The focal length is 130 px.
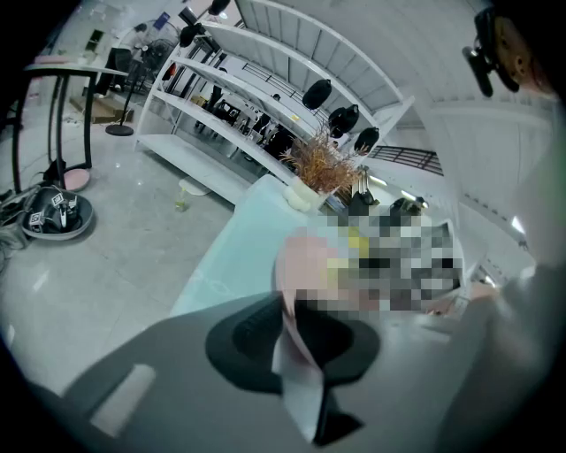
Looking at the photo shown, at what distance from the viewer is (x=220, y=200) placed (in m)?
1.286

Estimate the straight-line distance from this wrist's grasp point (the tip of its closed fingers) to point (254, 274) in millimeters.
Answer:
58

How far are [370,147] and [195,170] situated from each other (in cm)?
149.8

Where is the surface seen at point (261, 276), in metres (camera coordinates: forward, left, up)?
(0.151, 0.029, -0.061)

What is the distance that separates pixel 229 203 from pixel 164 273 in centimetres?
94.7

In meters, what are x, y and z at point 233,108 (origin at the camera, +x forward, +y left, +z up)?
(1.665, 0.855, 1.887)

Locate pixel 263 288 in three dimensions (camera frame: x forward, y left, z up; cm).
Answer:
(14.0, 2.5, -7.2)

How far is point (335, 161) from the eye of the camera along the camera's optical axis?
32.2cm

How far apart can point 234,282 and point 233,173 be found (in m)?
1.634

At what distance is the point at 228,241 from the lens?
155mm

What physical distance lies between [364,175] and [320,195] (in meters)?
5.613

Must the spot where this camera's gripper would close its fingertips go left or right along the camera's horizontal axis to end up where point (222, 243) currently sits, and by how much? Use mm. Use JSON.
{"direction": "left", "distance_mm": 82}

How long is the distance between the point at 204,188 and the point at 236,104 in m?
1.509

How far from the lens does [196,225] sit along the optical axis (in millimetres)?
903

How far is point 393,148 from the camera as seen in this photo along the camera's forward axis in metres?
3.935

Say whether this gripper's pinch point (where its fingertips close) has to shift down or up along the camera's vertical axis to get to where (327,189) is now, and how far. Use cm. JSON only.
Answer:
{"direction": "up", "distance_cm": 15.4}

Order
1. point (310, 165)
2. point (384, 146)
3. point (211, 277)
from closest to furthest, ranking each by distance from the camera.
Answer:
point (211, 277), point (310, 165), point (384, 146)

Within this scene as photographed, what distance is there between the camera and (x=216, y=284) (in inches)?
4.25

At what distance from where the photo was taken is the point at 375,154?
4647 mm

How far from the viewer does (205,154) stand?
1382 millimetres

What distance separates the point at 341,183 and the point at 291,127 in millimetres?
1221

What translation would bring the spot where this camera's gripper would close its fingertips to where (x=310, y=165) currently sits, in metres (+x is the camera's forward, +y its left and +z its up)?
(0.230, -0.059, 0.215)

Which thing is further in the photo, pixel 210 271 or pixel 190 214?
pixel 190 214

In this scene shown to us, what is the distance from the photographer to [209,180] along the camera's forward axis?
1059 millimetres

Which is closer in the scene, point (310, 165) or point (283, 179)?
point (310, 165)

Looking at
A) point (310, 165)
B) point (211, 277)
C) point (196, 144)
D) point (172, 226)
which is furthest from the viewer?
point (196, 144)

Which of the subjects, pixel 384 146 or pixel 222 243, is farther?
pixel 384 146
